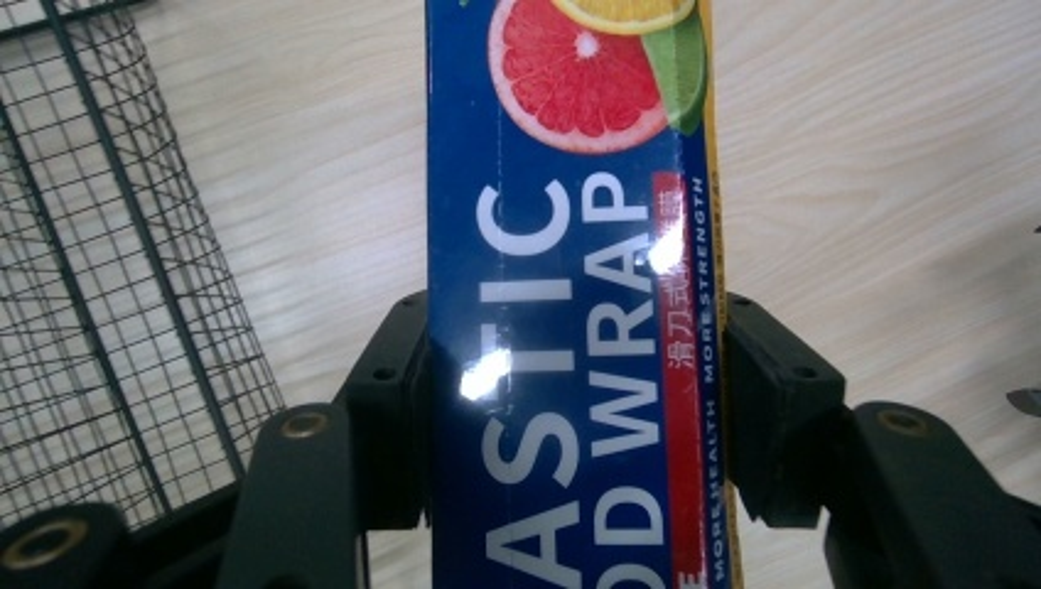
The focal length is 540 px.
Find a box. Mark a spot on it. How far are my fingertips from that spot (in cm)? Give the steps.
Where the fingertips would meet: at (566, 330), depth ≈ 11.4 cm
Box: at (575, 251), depth ≈ 8.2 cm
Forward = object depth - fingertip depth = 8.2 - 11.4 = -3.2 cm
Right of the fingertips ≈ -0.1 cm
Down from the fingertips ≈ -1.4 cm
Distance = √(forward² + right² + down²) = √((-3.2)² + (-0.1)² + (-1.4)²) = 3.5 cm
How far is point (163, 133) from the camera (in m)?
0.272
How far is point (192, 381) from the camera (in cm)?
27.5
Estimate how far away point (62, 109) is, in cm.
26.6
